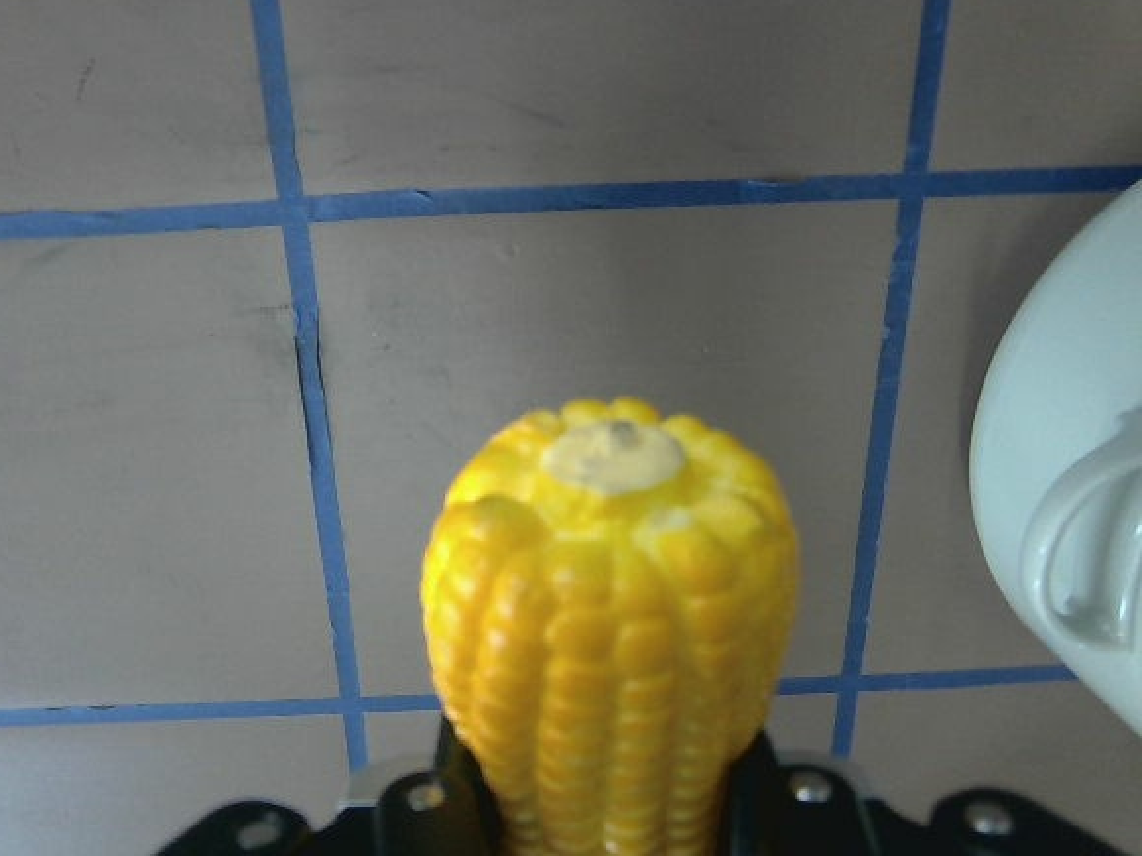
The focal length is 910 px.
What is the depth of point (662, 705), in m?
0.106
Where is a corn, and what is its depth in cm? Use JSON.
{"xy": [611, 579], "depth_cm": 10.4}
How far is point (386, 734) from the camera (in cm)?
44.6
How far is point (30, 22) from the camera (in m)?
0.325
